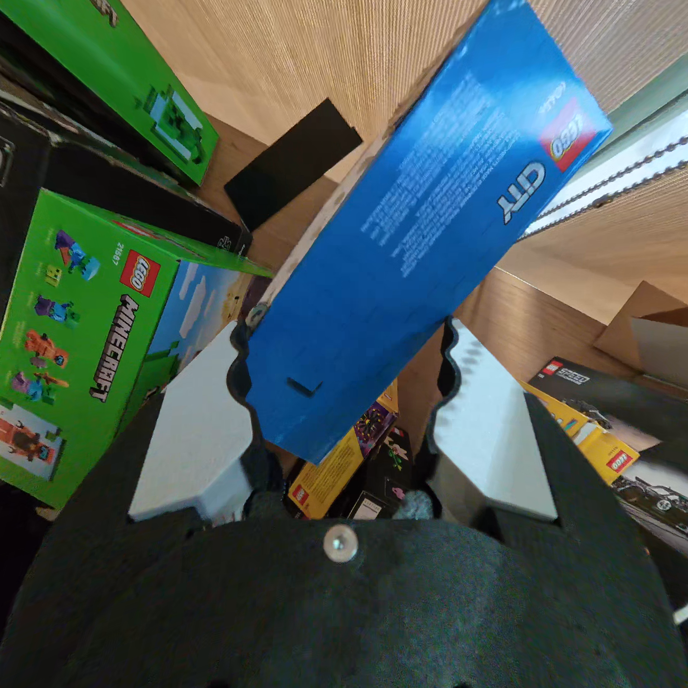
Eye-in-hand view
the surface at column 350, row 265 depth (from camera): 12.4 centimeters
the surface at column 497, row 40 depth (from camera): 10.1 centimeters
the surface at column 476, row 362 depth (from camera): 9.9 centimeters
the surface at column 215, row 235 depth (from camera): 33.1 centimeters
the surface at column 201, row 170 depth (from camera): 39.4 centimeters
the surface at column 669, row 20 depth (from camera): 13.5 centimeters
